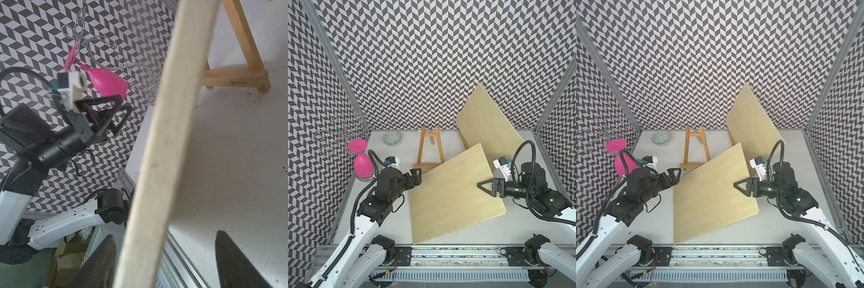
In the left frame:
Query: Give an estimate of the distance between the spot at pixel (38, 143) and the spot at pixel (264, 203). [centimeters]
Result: Around 41.6 cm.
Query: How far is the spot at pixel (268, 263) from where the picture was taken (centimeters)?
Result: Around 22.3 cm.
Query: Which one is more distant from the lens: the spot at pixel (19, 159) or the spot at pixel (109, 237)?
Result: It would be the spot at pixel (19, 159).
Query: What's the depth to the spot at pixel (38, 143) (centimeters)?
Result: 32.8 cm, roughly.
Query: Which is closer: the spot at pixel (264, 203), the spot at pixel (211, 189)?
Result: Looks like the spot at pixel (264, 203).
